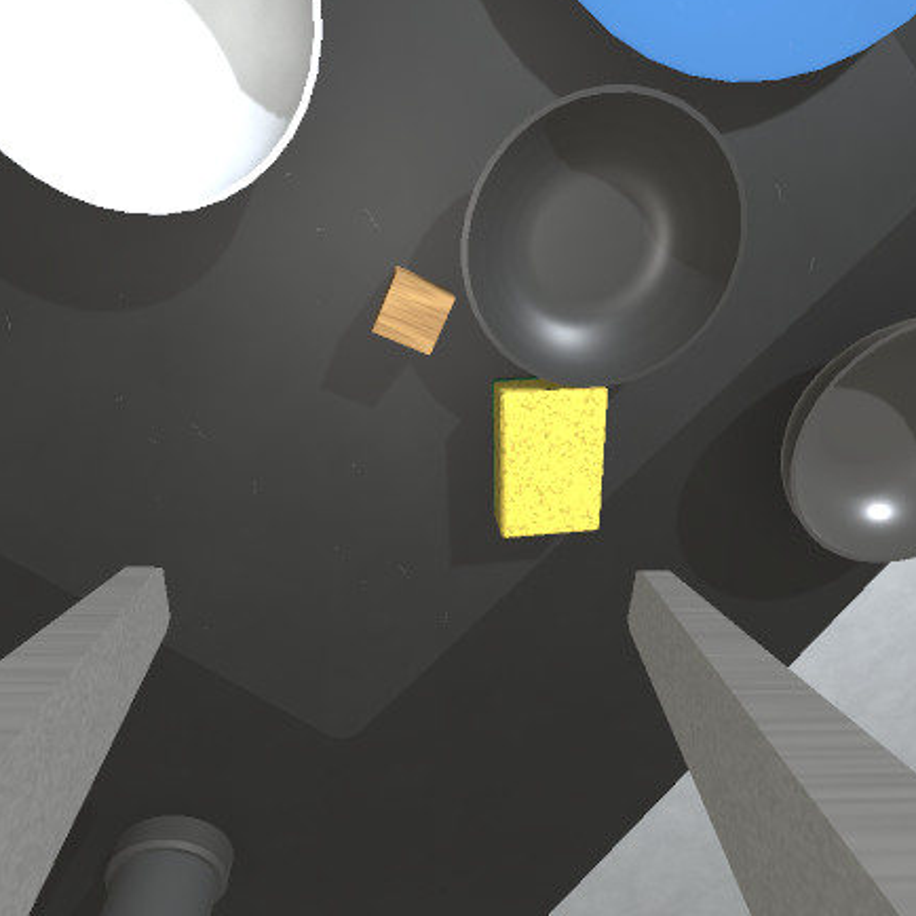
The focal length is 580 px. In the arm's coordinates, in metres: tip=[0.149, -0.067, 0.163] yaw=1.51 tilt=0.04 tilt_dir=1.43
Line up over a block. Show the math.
Block: at (412, 311)
Spot straight below the gripper: (391, 335)
Offset right in the picture ≈ 0.010 m
Offset up in the picture ≈ 0.013 m
Picture right, in the arm's axes = (cos(yaw), sin(yaw)) = (cos(1.51), sin(1.51)) = (0.061, 0.998)
Picture up, in the arm's axes = (-sin(yaw), cos(yaw)) = (-0.998, 0.061)
Move = offset right × picture right + offset up × picture up = 0.010 × (0.061, 0.998) + 0.013 × (-0.998, 0.061) = (-0.012, 0.011) m
Goal = tip + move = (0.149, -0.067) + (-0.012, 0.011) = (0.137, -0.056) m
Distance to move = √((-0.012)² + 0.011²) = 0.016 m
Already lined up (within 0.02 m)? 0.016 < 0.02, so yes
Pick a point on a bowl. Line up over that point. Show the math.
Bowl: at (604, 235)
Spot straight below the gripper: (391, 335)
Offset right in the picture ≈ 0.113 m
Offset up in the picture ≈ 0.051 m
Picture right, in the arm's axes = (cos(yaw), sin(yaw)) = (cos(1.51), sin(1.51)) = (0.061, 0.998)
Picture up, in the arm's axes = (-sin(yaw), cos(yaw)) = (-0.998, 0.061)
Move = offset right × picture right + offset up × picture up = 0.113 × (0.061, 0.998) + 0.051 × (-0.998, 0.061) = (-0.044, 0.116) m
Goal = tip + move = (0.149, -0.067) + (-0.044, 0.116) = (0.105, 0.049) m
Distance to move = √((-0.044)² + 0.116²) = 0.124 m
Already lined up (within 0.02 m)? 0.124 ≥ 0.02, so no
